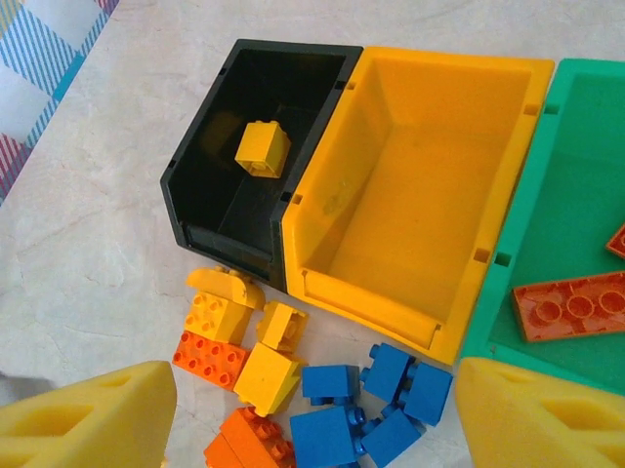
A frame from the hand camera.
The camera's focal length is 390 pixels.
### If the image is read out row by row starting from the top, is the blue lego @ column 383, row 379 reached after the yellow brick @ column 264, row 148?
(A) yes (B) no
A

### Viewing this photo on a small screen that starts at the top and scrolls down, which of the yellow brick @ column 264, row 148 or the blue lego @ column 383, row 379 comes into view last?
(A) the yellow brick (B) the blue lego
B

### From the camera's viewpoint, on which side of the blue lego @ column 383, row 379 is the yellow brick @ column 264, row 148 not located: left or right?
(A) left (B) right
B

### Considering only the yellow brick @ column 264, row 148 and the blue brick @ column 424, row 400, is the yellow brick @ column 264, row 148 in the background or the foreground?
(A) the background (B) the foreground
A

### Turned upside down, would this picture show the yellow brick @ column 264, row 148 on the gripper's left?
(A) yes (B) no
B

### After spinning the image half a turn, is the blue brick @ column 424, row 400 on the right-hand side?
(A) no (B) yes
A

